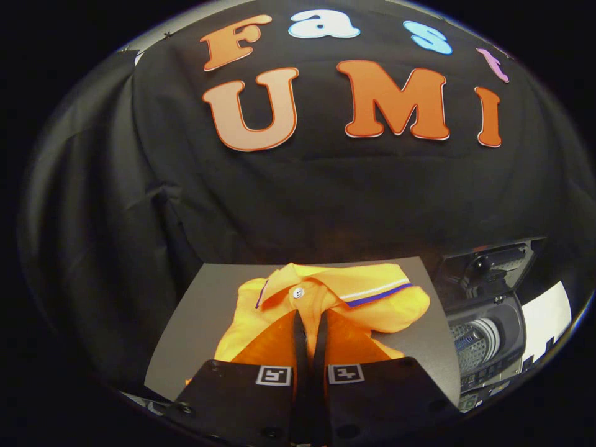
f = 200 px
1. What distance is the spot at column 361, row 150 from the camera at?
542 mm
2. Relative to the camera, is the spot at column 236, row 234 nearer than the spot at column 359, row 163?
no
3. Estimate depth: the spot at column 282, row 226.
748 mm
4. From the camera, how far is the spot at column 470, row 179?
531 mm
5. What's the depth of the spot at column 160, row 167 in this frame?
584 mm
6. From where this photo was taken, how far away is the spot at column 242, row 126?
530 mm
